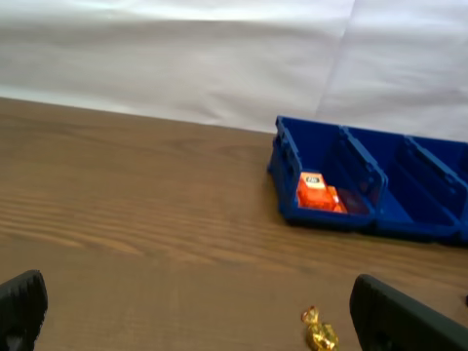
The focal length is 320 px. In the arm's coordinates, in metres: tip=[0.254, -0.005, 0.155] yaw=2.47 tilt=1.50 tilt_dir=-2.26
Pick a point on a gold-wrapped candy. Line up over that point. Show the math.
Gold-wrapped candy: at (323, 335)
Spot straight below the gripper: below the image
Offset right in the image ~ 0.122 m
Offset up in the image ~ 0.093 m
Image right, in the arm's axes = (cos(yaw), sin(yaw)) = (cos(2.47), sin(2.47)) = (-0.783, 0.622)
Image up, in the arm's axes = (-sin(yaw), cos(yaw)) = (-0.622, -0.783)
Move = offset right * image right + offset up * image up = 0.122 * (-0.783, 0.622) + 0.093 * (-0.622, -0.783) = (-0.153, 0.003) m
New position = tip + move = (0.254, -0.005) + (-0.153, 0.003) = (0.101, -0.002) m
Distance to move = sqrt((-0.153)**2 + 0.003**2) = 0.153 m
Already lined up (within 0.02 m)? 0.153 >= 0.02, so no
